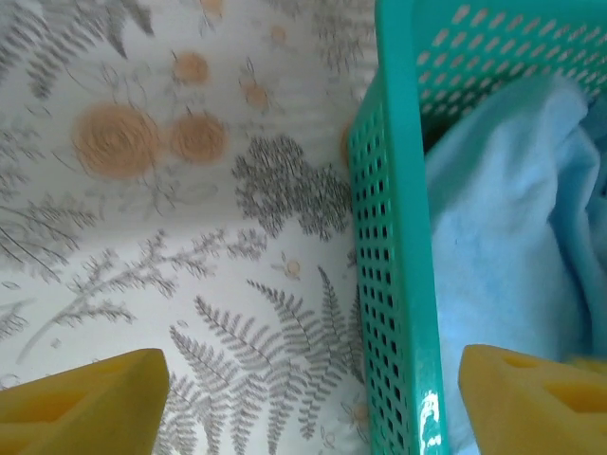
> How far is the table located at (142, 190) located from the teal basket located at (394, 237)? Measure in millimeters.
about 135 mm
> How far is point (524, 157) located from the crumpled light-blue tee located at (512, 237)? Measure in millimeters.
about 37 mm
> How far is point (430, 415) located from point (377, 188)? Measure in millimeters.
about 98 mm
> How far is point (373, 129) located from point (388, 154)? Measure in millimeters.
about 54 mm
